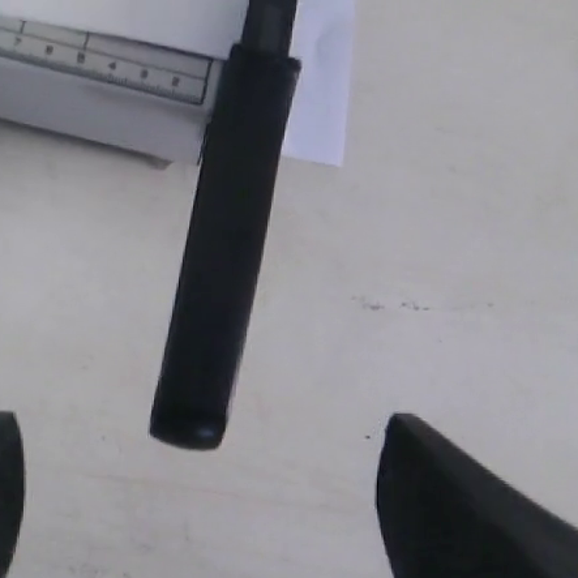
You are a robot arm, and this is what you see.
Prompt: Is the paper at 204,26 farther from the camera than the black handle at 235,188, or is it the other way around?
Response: the paper

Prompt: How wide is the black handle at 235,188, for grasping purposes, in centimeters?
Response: 1.8 cm

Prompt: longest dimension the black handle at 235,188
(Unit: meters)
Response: 0.104 m

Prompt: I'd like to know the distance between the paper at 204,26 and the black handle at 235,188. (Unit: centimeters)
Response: 8.1 cm

